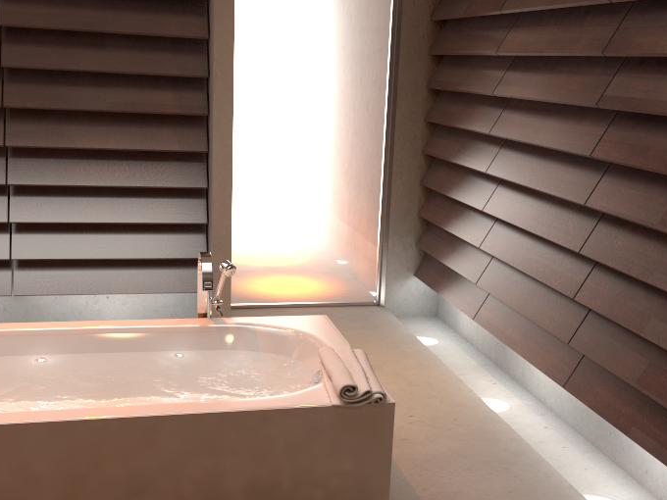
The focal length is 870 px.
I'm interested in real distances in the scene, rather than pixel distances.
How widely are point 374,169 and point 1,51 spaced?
6.84 ft

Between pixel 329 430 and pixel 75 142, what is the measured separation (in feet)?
8.52

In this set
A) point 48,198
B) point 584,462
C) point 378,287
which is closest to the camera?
point 584,462

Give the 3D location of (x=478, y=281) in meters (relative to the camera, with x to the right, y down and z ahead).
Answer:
(0.74, 0.16, 4.38)

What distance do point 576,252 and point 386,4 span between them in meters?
2.13

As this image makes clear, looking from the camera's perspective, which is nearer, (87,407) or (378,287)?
(87,407)

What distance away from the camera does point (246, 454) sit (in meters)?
2.41

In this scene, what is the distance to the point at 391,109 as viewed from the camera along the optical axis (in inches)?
202

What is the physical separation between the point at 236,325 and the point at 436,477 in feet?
2.99

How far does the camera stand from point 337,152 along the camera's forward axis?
513cm

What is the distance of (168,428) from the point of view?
7.67 ft

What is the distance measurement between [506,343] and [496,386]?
0.32 m

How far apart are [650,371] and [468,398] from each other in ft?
3.54

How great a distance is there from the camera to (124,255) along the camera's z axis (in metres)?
4.62

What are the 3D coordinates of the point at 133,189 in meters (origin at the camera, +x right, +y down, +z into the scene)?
(-1.04, -0.31, 4.64)

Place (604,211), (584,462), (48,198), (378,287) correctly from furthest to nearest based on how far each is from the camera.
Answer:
(378,287), (48,198), (584,462), (604,211)

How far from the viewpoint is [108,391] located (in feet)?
8.86

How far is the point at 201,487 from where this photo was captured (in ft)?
7.86

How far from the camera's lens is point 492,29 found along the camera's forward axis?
14.3 ft

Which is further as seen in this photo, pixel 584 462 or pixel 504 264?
pixel 504 264

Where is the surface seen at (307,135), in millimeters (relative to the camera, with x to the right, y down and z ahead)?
(-147, -656, 5073)

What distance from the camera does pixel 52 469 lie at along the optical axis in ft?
7.52

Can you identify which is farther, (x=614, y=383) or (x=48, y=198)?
(x=48, y=198)
